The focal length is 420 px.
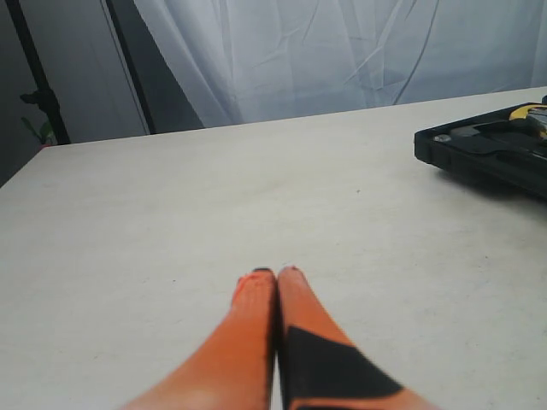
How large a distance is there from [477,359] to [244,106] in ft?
2.155

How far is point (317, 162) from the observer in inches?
22.53

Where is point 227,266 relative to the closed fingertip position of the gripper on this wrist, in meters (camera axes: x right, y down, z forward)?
(-0.045, 0.047, 0.289)

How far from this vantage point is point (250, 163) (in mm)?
598

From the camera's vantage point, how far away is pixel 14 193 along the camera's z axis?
0.609m

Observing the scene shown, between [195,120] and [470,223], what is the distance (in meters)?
0.656

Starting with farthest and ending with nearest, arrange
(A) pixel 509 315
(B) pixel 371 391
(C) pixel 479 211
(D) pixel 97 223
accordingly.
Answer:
(D) pixel 97 223, (C) pixel 479 211, (A) pixel 509 315, (B) pixel 371 391

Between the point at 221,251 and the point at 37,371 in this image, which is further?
the point at 221,251

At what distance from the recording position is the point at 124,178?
0.607 metres

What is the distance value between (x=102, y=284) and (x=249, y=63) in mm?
532

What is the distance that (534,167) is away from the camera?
15.70 inches

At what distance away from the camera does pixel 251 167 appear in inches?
23.02

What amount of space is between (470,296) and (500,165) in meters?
0.144

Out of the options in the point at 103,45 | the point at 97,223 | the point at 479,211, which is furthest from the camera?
the point at 103,45

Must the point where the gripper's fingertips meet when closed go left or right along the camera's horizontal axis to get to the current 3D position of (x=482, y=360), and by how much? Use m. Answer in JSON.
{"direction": "right", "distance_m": 0.144}

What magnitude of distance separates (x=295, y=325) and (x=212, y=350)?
0.059 feet

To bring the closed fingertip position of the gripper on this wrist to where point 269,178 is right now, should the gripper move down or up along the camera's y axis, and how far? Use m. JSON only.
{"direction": "up", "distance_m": 0.041}

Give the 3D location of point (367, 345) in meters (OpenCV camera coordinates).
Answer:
(0.071, 0.119, 0.315)

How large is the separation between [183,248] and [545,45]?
2.578 feet

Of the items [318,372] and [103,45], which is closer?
[318,372]

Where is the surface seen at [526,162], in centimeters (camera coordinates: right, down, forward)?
(24.4, -2.2, 40.8)

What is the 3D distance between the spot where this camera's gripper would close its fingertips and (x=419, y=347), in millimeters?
233

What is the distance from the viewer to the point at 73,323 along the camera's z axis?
0.375 metres

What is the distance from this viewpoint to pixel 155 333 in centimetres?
35.2

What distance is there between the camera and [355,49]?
80.6cm

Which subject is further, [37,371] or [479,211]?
[479,211]

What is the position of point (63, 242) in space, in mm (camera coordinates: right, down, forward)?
(-238, 64, 485)
